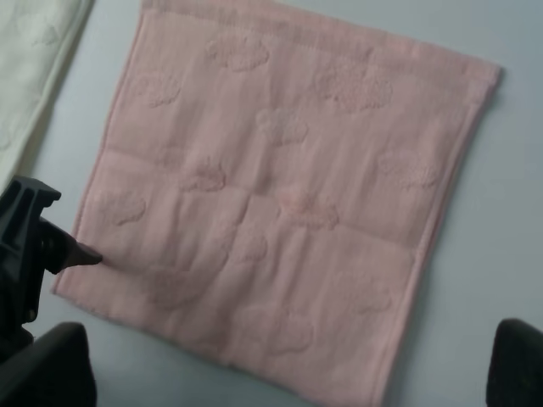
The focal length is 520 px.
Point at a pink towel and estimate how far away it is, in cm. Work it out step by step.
Pixel: (280, 213)
Edge pixels: (205, 356), (328, 17)
Apparent size = √((328 − 205)² + (356 − 17)²) = 361 px
Real size ≈ 25.5 cm
Depth = focal length × real size ÷ apparent size = 520 × 25.5 ÷ 361 = 36.7 cm
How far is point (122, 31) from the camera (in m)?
0.38
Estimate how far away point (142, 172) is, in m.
0.38
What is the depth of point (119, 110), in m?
0.38
